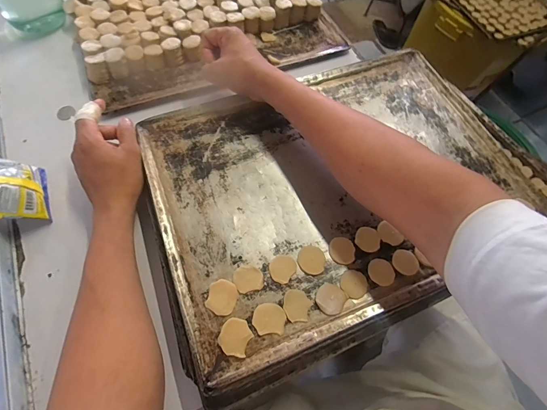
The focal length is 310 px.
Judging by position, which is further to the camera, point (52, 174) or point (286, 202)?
point (52, 174)

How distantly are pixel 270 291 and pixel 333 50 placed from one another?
1.462ft

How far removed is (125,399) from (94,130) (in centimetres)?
29.5

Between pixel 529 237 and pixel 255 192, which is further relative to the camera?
pixel 255 192

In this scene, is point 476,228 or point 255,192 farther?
point 255,192

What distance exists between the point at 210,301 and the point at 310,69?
433 mm

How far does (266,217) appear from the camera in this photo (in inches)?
14.94

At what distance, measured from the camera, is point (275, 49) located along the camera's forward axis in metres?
0.560

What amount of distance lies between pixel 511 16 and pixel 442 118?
3.424ft

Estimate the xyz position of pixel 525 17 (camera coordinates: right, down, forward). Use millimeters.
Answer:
(907, -677, 1123)

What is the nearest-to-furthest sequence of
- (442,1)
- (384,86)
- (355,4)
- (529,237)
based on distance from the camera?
(529,237) → (384,86) → (442,1) → (355,4)

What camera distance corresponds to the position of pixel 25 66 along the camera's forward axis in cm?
52.3

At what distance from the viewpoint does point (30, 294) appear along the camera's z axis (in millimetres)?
372

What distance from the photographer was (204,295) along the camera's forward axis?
330 millimetres

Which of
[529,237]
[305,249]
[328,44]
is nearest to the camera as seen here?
[529,237]

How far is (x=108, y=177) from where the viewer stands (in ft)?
1.186

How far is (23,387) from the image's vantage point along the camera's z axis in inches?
12.93

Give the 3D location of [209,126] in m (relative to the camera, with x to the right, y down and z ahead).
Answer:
(-0.090, -0.110, 0.429)

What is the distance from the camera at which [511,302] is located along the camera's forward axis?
216 millimetres

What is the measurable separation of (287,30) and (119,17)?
0.308m

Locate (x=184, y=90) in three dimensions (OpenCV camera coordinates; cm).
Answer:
(-14.6, -18.8, 49.9)

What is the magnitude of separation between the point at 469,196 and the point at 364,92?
0.270 meters

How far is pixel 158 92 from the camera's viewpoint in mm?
500
